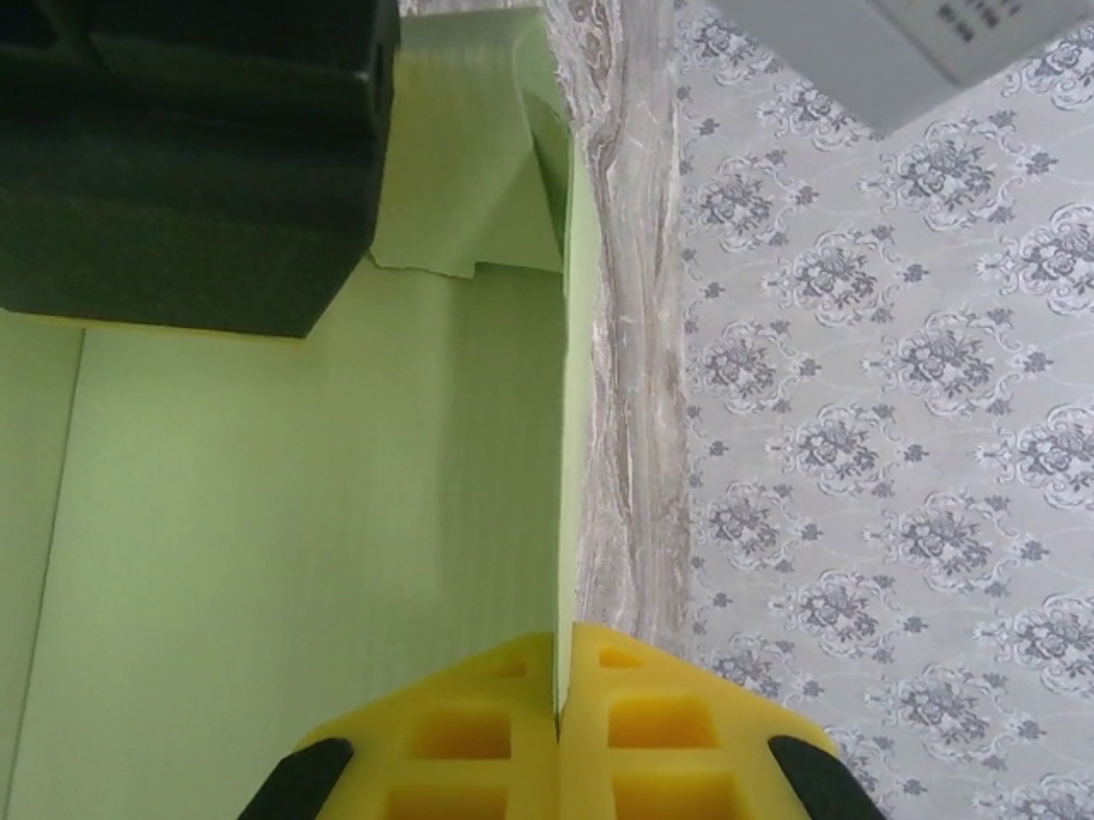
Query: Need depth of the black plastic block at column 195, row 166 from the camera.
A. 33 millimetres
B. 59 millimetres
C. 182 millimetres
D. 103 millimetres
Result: B
